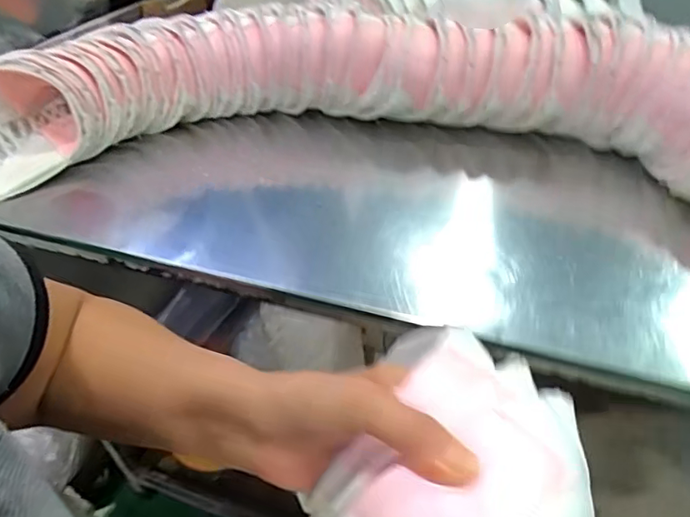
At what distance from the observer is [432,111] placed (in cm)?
73.7

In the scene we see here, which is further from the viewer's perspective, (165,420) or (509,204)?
(509,204)

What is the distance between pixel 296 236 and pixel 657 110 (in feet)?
1.775

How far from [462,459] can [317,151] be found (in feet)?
2.162

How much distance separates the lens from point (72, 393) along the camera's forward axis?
34.8 centimetres

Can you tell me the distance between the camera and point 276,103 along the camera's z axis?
822mm

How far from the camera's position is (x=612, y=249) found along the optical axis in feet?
2.200

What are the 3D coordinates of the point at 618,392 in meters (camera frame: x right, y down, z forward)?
(0.235, 0.115, 0.444)

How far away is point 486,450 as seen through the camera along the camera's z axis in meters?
0.241

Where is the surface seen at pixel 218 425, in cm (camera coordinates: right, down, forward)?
(-6.7, 8.9, 29.4)

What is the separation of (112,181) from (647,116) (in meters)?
0.745

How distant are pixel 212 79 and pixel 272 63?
10.0 cm

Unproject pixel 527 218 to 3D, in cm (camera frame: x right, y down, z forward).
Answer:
(24.6, -5.4, 70.1)

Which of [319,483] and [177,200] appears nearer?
[319,483]

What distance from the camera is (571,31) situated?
639 mm

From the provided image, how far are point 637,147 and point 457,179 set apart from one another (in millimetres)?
217

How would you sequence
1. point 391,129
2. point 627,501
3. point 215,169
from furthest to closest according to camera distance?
point 215,169, point 391,129, point 627,501

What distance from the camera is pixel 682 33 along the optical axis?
1.944ft

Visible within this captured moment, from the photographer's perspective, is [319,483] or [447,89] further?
[447,89]

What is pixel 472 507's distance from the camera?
0.225 meters

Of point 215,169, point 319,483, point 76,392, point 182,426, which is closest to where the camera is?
point 319,483

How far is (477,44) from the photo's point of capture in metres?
0.668

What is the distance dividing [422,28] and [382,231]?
0.293 m
